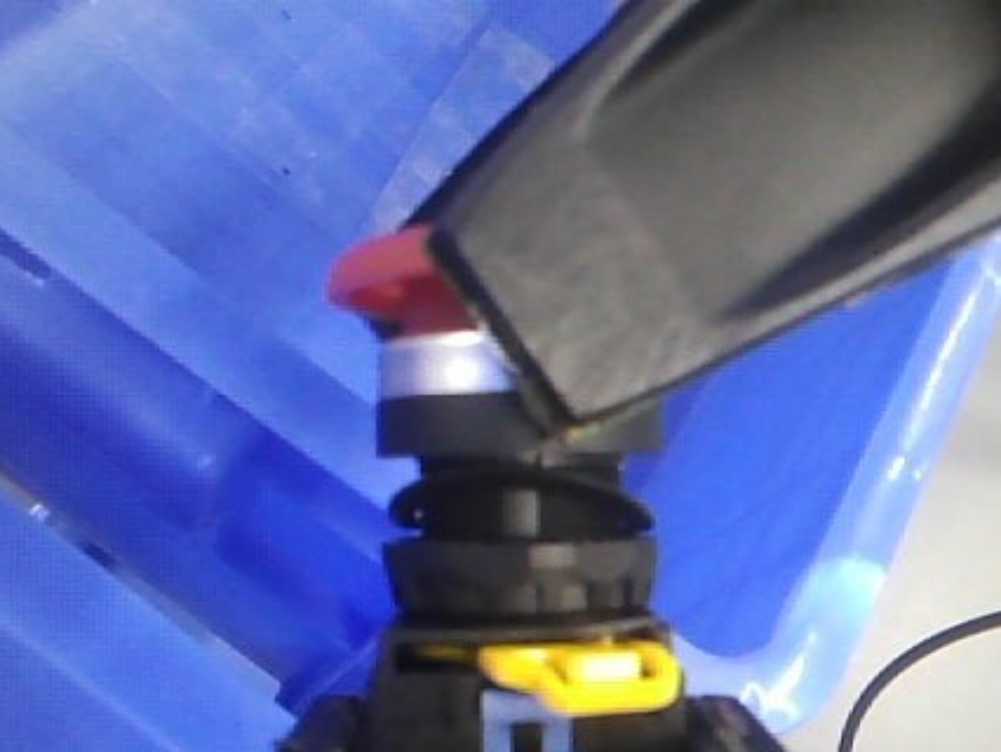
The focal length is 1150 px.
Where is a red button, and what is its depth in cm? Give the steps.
Location: (391, 271)
Opposite edges: (366, 240), (414, 334)
Apparent size = √((414 - 366)² + (334 - 240)²) = 106 px
Real size ≈ 1.0 cm
Depth = focal length · real size / apparent size = 1150 · 1.0 / 106 = 10.8 cm
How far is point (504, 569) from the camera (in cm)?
11.4
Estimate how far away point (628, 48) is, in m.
0.097
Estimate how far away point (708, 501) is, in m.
0.350
